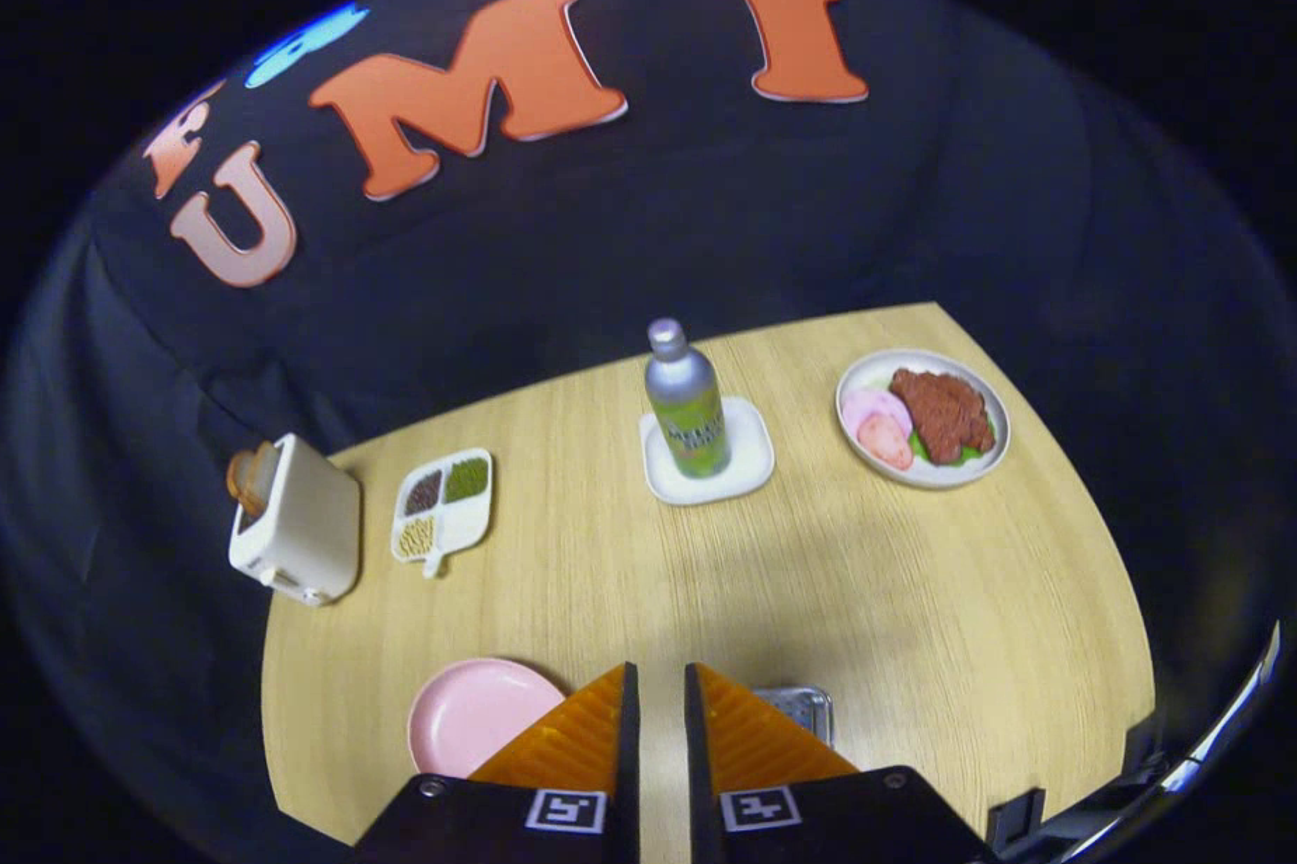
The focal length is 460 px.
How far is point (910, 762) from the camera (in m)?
0.263
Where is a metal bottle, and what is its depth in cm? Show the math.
Location: (680, 373)
Opposite edges: (652, 404), (718, 390)
Span in pixels = √((718 − 652)² + (404 − 390)²) = 67 px
True span ≈ 5.7 cm
Distance from the camera = focal length × true span / span in pixels = 460 × 5.7 / 67 = 39.1 cm
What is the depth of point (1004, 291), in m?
0.556
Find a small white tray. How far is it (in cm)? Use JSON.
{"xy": [462, 516], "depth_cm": 52.6}
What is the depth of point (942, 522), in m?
0.370
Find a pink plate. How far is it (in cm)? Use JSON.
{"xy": [487, 696], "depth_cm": 38.7}
